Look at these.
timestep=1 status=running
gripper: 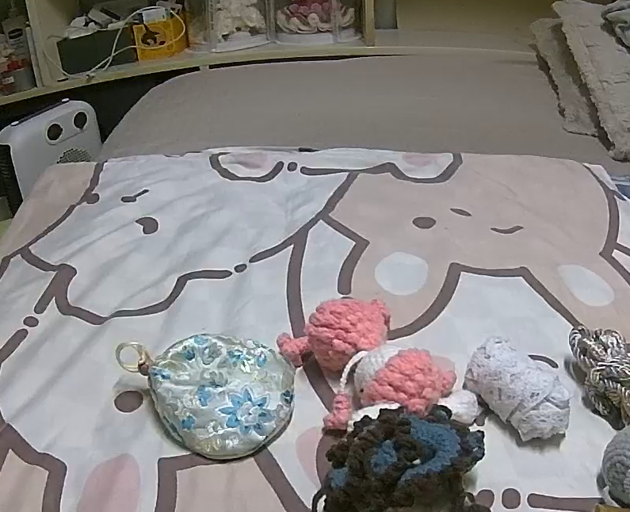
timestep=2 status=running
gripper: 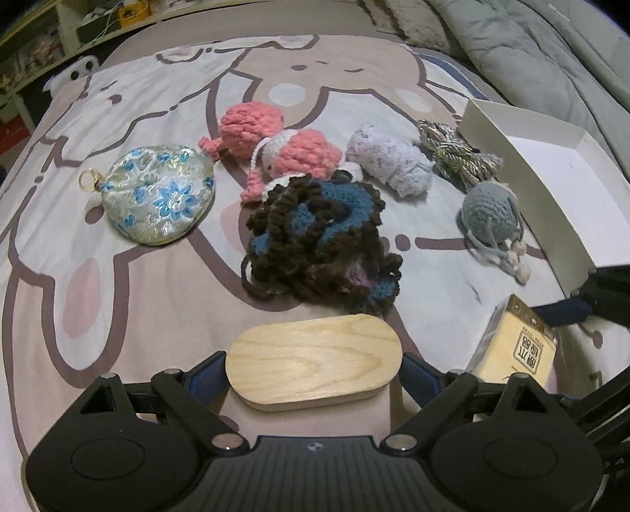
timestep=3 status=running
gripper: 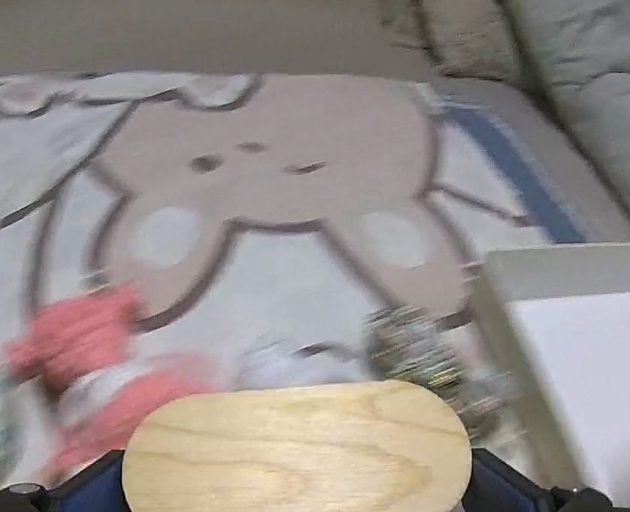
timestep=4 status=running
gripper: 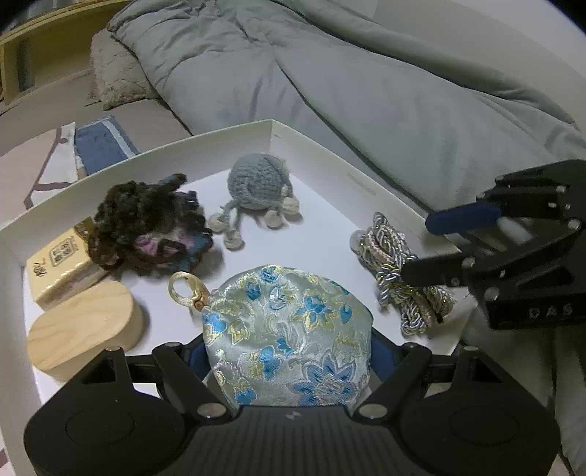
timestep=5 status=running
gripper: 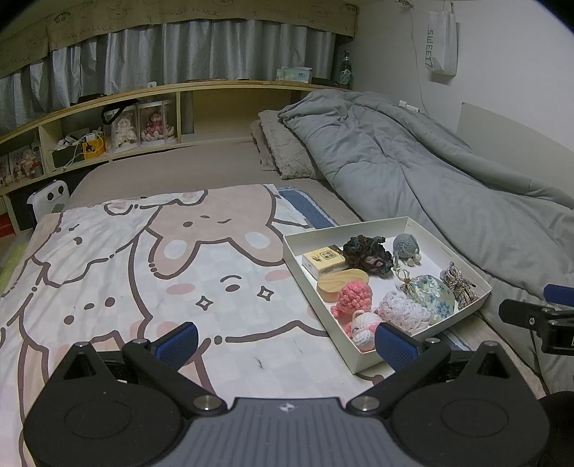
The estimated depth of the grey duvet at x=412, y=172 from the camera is 64.3 cm.
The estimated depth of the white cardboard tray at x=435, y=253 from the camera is 51.5 cm.
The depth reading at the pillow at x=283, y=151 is 90.6 cm.
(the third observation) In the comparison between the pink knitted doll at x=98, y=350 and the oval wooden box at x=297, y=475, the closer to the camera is the oval wooden box.
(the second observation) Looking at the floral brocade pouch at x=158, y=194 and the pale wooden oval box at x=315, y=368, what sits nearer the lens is the pale wooden oval box.
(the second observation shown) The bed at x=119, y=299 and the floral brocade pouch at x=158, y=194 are 7.6 cm apart.
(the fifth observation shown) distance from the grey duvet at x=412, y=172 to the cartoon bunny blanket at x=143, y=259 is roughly 68.3 cm
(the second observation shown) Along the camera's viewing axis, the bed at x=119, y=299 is 16.3 cm out.
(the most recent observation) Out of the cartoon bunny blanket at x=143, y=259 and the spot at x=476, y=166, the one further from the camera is the spot at x=476, y=166.
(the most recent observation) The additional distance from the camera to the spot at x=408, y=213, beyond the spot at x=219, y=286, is 15.2 cm.
